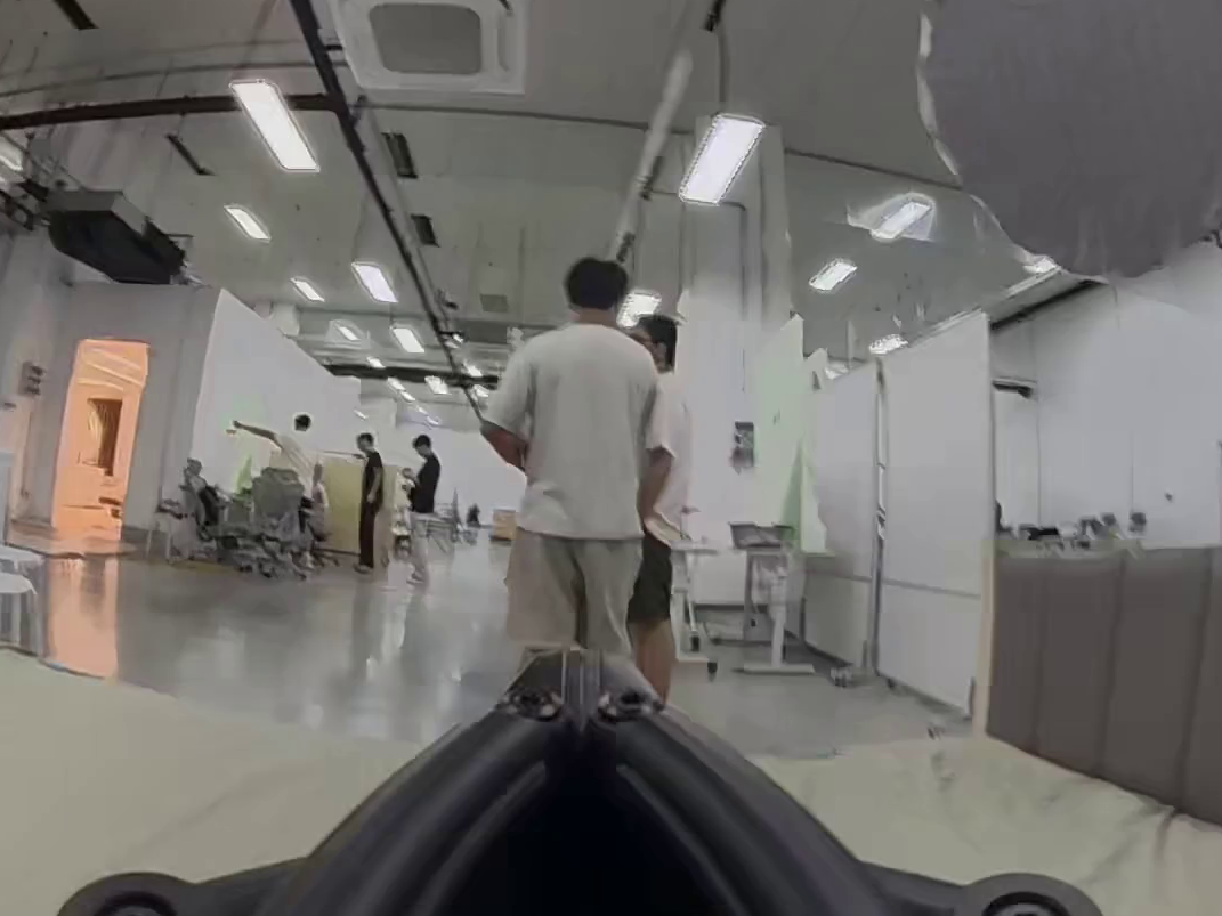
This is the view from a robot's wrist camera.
Operator: What does the shirt near (575, 390) measure across?
Robot: 1.7 feet
Operator: What's the distance to the shirt near (575, 390) from the camera position?
Robot: 6.7 feet
